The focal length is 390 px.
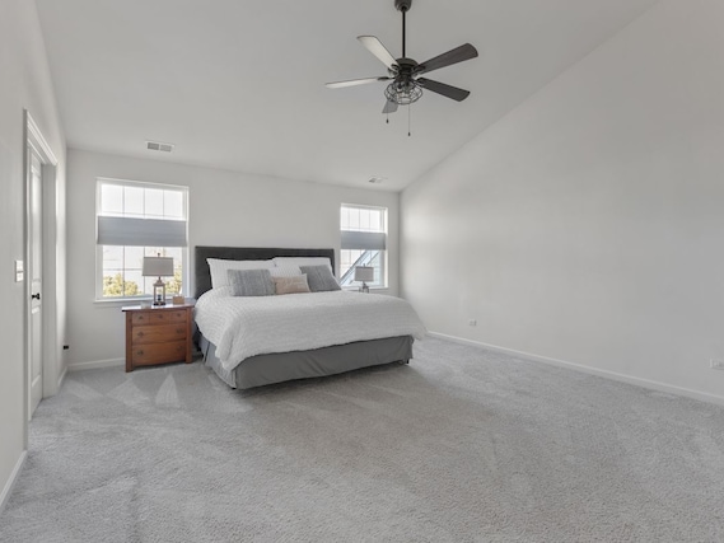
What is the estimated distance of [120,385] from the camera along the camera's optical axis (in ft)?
12.5

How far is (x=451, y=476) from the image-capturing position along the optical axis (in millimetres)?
2180

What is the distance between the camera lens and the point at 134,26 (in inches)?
119

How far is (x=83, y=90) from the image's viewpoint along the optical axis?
3.59 metres

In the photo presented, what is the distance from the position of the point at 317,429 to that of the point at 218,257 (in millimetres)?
3083

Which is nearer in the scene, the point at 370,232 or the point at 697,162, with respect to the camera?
the point at 697,162

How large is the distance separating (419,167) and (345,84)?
126 inches

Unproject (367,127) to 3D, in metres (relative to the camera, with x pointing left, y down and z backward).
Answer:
(-0.07, -1.74, -4.74)

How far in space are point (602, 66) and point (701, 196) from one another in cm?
164

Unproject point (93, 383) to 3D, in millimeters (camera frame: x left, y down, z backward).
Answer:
(2589, 1082, -3906)

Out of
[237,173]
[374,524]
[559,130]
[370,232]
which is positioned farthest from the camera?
[370,232]

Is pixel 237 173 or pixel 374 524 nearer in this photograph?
pixel 374 524

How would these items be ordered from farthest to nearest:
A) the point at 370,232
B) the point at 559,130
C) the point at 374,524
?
1. the point at 370,232
2. the point at 559,130
3. the point at 374,524

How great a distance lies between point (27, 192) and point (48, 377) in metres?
1.88

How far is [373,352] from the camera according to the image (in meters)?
4.15

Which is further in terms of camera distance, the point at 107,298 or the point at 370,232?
the point at 370,232

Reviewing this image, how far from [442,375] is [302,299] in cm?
169

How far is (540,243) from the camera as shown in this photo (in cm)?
461

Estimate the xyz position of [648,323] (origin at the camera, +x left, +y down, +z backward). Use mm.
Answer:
(-2768, 503, -3672)

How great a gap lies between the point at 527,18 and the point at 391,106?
1432 millimetres

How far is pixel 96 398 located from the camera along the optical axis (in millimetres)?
3478

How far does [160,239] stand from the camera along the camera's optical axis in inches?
192

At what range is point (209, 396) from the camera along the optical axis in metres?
3.52
